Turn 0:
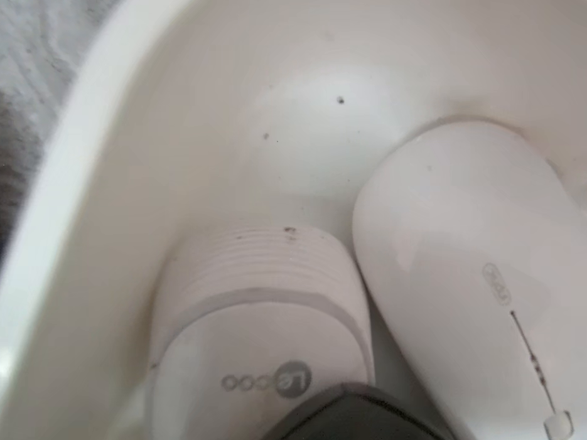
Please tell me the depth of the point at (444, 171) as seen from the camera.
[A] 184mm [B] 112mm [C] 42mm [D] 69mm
[B]
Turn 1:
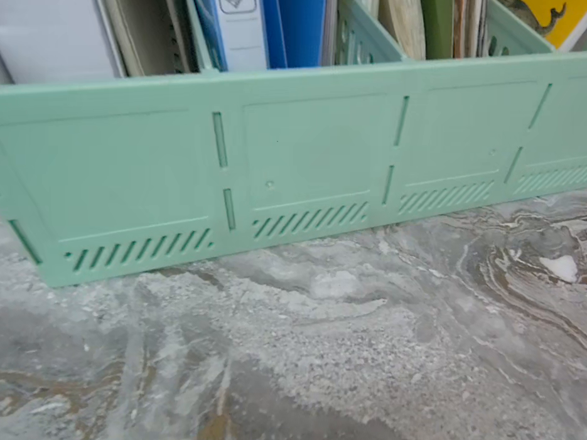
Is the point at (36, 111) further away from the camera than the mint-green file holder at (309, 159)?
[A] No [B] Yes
[A]
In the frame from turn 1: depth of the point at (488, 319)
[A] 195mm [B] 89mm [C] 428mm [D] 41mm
[A]
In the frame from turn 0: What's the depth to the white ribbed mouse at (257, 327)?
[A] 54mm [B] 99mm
[B]
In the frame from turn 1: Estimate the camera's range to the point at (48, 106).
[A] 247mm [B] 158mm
[B]
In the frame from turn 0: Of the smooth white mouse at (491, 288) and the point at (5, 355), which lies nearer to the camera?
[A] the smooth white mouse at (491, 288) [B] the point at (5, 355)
[B]
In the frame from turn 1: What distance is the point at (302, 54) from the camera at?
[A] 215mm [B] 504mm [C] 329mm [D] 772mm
[A]
